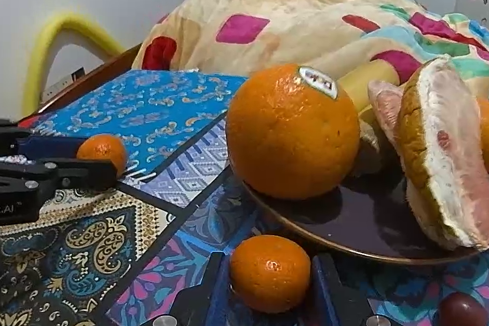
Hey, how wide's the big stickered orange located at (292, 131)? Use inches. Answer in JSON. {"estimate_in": 2.4}
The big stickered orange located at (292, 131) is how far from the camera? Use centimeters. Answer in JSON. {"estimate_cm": 13.0}
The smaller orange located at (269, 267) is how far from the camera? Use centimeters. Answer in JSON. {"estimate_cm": 11.5}
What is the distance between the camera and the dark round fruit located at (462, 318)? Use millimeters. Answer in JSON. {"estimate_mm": 112}
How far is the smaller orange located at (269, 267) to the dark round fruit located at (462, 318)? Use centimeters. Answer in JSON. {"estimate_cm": 8.8}
